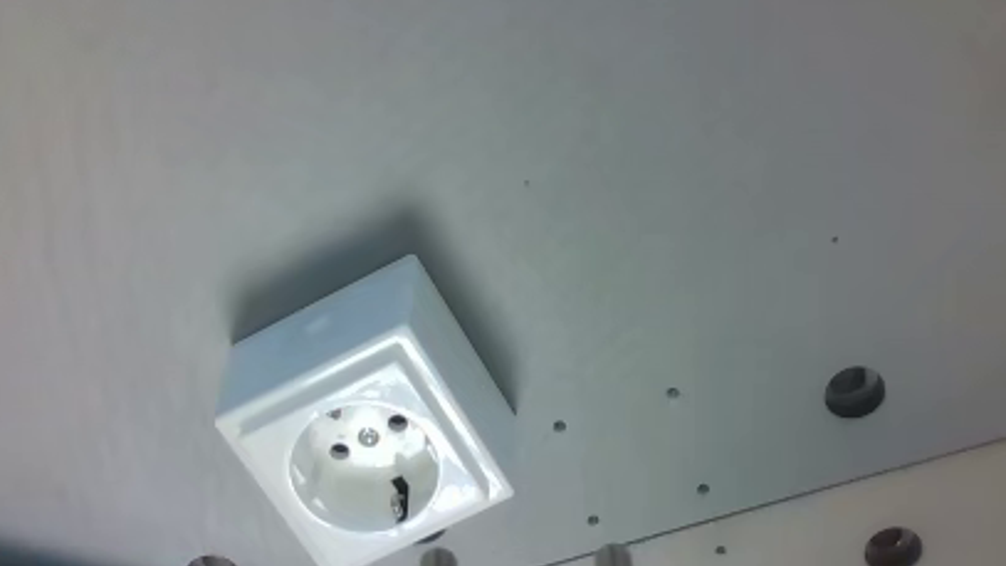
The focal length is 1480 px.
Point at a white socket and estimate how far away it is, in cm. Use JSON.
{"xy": [362, 411], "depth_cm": 41.3}
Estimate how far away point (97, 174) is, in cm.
41.5
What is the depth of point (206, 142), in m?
0.411
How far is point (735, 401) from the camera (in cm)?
45.4
